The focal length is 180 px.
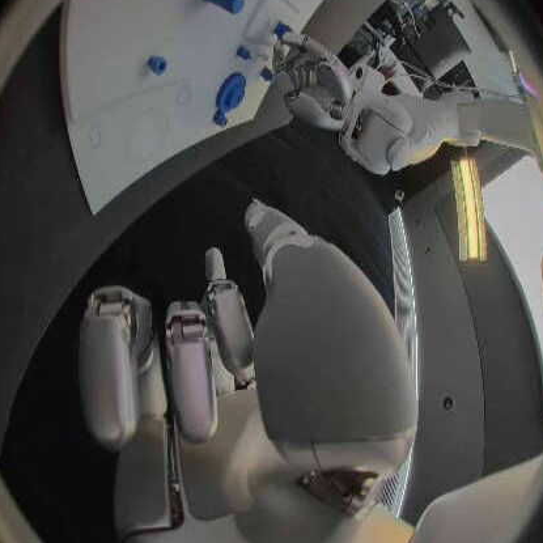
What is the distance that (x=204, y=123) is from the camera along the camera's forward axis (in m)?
0.24

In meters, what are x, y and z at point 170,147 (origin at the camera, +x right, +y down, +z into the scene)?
(-0.145, -0.149, 0.210)

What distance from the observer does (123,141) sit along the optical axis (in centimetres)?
13.0

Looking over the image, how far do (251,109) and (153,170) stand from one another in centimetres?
24.9

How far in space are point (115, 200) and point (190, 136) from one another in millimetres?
139

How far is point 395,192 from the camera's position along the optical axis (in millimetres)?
2437

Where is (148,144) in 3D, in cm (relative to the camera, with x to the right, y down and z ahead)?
(-15.1, -13.1, 16.8)

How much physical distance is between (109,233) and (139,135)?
0.438 feet

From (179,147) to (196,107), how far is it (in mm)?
57

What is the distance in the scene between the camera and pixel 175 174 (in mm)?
285

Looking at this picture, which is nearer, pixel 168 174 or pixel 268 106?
pixel 168 174

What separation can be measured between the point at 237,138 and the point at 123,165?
325 millimetres

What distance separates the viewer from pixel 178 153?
9.92 inches

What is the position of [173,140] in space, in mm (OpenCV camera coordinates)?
(-139, -155, 206)

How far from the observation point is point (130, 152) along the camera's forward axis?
0.15 meters

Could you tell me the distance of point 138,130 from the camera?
0.14 m

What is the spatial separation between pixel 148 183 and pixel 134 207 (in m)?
0.04

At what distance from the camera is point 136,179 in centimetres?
19.7

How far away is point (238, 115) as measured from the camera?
317 mm
